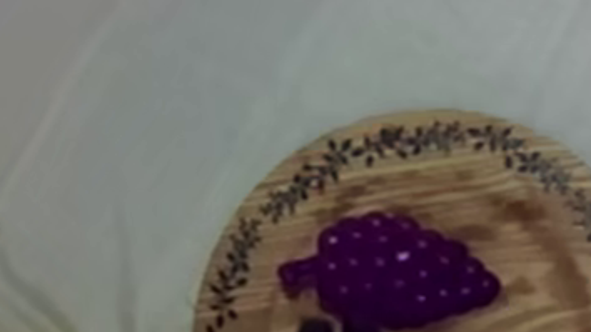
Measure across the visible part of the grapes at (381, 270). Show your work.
Actual size ≈ 10.9 cm
Opposite edges: (317, 242), (473, 310)
Size in pixels = √((473 − 317)² + (310 − 242)²) = 170 px
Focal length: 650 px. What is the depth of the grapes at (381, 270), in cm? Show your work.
Depth = focal length × actual size / size in pixels = 650 × 10.9 / 170 = 41.7 cm
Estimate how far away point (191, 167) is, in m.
0.502
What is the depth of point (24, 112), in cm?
54.2
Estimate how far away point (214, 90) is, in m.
0.515
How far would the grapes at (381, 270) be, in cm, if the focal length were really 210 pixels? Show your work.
Depth = focal length × actual size / size in pixels = 210 × 10.9 / 170 = 13.5 cm
